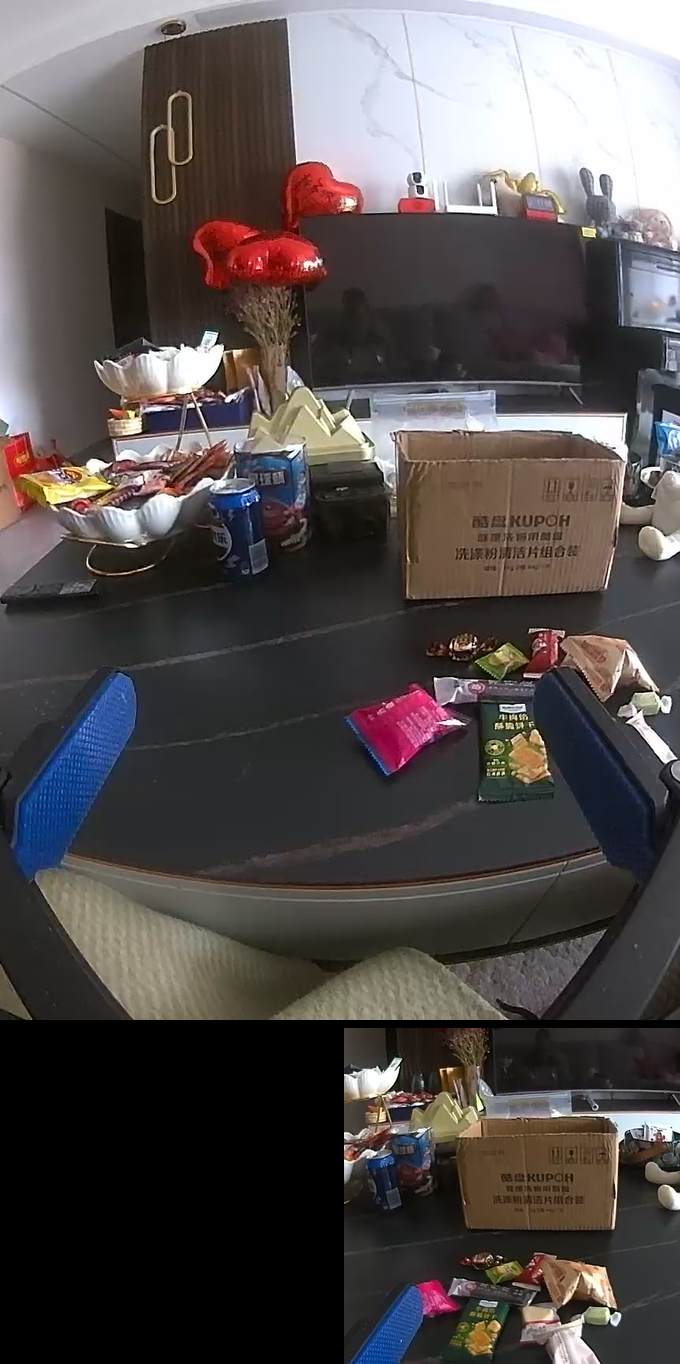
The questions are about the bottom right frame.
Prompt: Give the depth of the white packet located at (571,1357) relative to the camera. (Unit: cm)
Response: Roughly 26.1 centimeters.

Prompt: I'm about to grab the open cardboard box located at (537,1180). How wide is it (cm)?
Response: Roughly 23.6 centimeters.

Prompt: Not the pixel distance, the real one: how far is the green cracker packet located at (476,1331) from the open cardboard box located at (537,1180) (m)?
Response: Roughly 0.235 meters.

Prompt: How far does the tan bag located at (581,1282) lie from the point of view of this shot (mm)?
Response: Roughly 341 millimeters.

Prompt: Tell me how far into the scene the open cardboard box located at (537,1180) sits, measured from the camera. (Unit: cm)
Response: Roughly 46.5 centimeters.

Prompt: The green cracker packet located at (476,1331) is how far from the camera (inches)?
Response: Roughly 11.8 inches.

